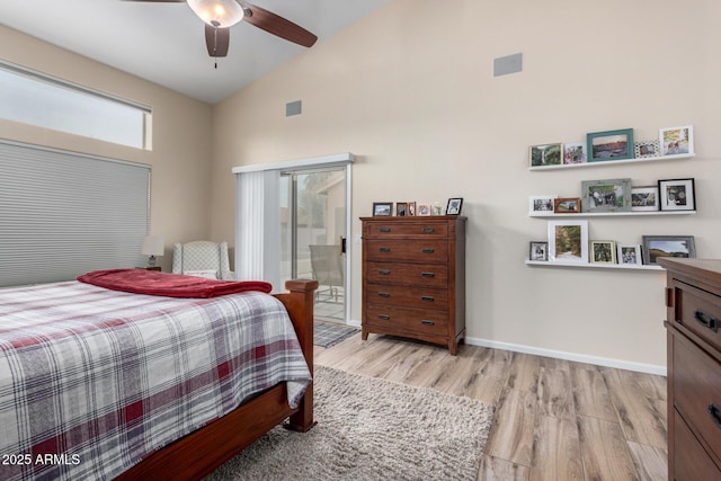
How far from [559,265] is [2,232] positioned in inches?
201

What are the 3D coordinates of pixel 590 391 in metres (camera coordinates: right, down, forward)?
(1.57, 1.03, 2.36)

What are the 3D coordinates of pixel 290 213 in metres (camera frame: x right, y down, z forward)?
(-0.93, -0.36, 4.59)

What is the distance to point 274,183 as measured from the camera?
4578mm

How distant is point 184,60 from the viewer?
4.11 m

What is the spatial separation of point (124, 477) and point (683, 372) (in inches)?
69.6

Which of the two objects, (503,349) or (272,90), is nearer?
(503,349)

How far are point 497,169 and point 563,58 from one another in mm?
1055

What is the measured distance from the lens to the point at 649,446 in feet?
5.68

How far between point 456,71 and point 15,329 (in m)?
3.68

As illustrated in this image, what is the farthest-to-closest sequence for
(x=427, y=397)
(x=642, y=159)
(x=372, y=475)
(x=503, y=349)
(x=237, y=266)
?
1. (x=237, y=266)
2. (x=503, y=349)
3. (x=642, y=159)
4. (x=427, y=397)
5. (x=372, y=475)

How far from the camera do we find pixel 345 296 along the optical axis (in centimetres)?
409

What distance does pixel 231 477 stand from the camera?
1.49 metres

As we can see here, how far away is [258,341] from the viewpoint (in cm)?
159

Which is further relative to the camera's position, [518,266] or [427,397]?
[518,266]

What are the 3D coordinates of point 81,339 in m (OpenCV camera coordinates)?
(-0.85, 0.30, 1.05)

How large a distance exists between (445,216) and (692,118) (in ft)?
6.26

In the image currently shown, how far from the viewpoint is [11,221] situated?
10.9 feet

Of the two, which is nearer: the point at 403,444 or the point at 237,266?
the point at 403,444

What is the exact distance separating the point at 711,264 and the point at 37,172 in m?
5.01

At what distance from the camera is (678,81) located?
2.61m

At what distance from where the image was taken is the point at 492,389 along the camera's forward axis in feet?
7.82

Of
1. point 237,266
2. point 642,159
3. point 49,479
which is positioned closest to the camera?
point 49,479
